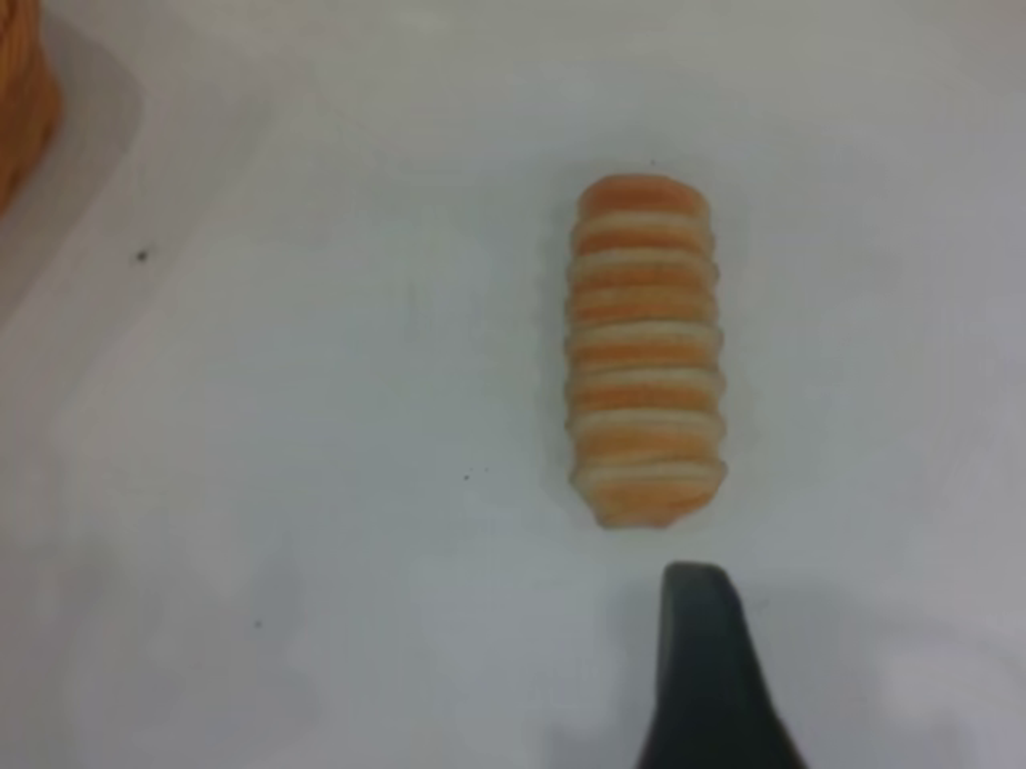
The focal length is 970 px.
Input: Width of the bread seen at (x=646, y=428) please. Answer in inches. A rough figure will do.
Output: 2 in
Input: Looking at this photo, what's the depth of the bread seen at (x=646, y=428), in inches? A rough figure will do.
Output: 15 in
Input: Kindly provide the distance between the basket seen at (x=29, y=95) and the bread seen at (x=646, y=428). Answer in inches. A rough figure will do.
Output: 11 in
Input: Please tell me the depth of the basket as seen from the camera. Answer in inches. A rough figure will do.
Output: 16 in
